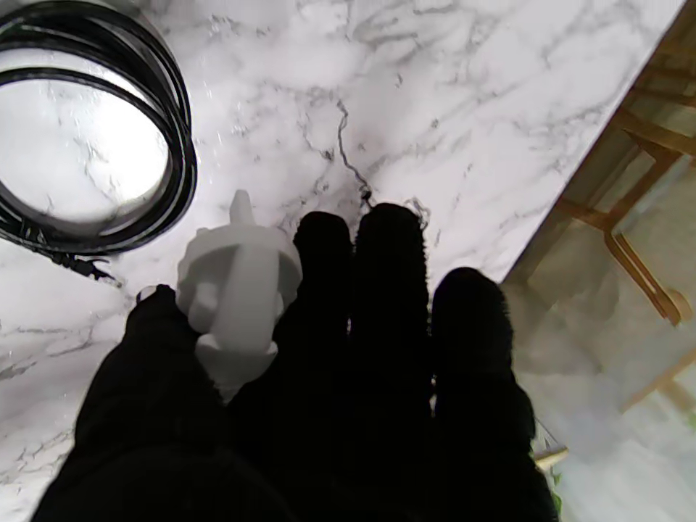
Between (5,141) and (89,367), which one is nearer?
(5,141)

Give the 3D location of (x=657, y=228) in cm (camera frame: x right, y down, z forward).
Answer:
(39.7, -4.1, 56.5)

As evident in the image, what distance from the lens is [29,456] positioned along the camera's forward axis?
0.341m

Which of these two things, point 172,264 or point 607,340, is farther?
point 607,340

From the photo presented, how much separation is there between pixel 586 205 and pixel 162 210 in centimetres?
63.3

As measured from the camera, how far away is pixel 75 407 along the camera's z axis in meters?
0.328

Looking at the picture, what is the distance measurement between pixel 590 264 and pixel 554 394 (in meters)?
0.224

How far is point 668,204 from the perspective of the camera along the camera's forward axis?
555mm

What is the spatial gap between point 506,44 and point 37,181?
31.3 cm

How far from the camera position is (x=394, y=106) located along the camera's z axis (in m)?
0.284

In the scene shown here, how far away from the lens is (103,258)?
0.248 meters

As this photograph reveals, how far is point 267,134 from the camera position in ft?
0.826

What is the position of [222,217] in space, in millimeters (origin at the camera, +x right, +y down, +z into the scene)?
(-90, -31, 275)

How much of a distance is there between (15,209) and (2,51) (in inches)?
3.24

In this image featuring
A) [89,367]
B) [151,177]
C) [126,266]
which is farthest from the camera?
[89,367]

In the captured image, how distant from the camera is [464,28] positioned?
27.1 cm

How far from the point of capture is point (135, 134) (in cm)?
21.4

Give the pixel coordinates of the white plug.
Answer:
(235, 290)
